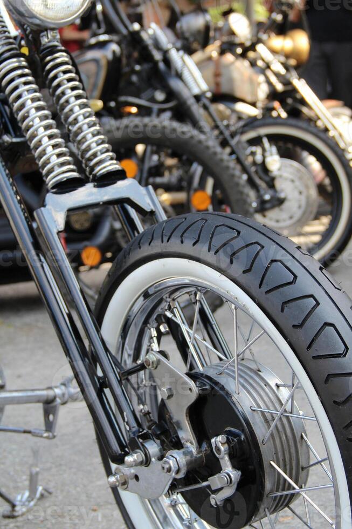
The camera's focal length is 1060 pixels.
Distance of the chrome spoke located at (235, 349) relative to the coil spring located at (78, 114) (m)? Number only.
0.457

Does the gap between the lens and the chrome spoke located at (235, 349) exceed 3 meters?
nope

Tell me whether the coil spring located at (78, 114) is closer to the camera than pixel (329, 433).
nope

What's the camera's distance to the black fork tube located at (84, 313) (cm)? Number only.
159.0

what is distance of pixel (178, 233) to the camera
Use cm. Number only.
153.4

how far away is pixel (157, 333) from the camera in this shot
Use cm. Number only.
166.3

